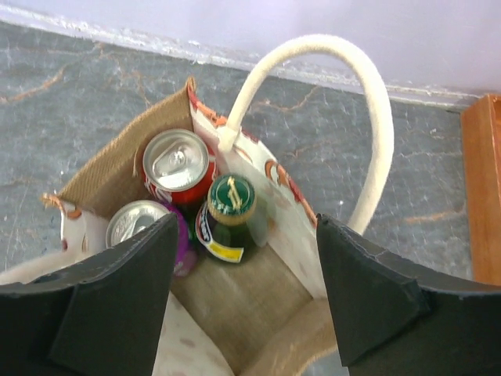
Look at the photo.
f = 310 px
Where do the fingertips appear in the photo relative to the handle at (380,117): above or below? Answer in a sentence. The fingertips appear below the handle at (380,117) in the photo.
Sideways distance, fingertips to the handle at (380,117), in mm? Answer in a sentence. The lateral move that lines the hand up with the handle at (380,117) is 60 mm to the right.
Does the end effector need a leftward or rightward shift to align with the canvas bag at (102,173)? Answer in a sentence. Relative to the gripper, the canvas bag at (102,173) is on the left.
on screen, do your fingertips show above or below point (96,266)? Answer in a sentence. In the picture, the fingertips are above point (96,266).
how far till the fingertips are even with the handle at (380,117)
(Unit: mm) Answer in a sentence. Only counting the approach direction, the handle at (380,117) is forward of the fingertip plane by 28 mm.
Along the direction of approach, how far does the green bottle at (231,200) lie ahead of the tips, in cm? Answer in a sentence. Counting only the direction the gripper points, the green bottle at (231,200) is ahead of the jaw tips by 2.0 cm.
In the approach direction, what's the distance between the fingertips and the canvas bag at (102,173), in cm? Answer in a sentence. Along where the gripper points, the separation between its tips and the canvas bag at (102,173) is 7.0 cm.
